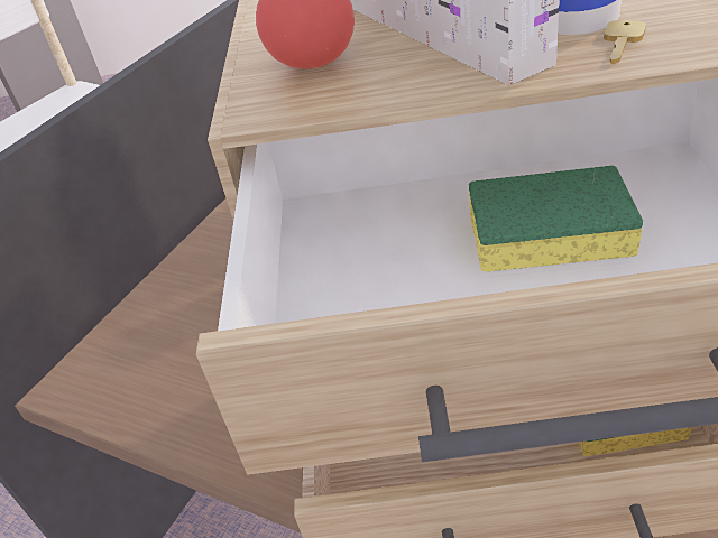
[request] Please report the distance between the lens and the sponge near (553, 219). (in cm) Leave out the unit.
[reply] 43.0
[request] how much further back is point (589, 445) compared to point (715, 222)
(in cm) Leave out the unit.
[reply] 10.3
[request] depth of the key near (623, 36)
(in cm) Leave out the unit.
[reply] 43.9
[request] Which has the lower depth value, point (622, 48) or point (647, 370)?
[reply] point (647, 370)
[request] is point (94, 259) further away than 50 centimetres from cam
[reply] yes
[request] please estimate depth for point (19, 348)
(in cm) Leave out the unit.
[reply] 104.2
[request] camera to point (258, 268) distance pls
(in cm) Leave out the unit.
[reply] 40.8
